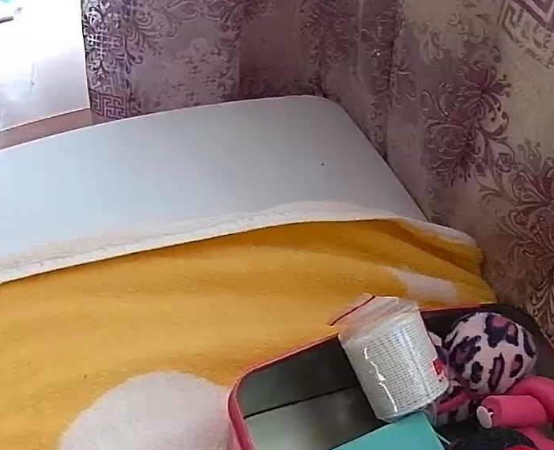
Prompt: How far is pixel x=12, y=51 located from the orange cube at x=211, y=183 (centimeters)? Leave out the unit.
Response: Orange cube not visible

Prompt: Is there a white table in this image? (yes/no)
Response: Yes

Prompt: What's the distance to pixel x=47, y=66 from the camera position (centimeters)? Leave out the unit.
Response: 194.6

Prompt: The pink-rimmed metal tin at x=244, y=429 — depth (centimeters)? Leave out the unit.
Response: 18.5

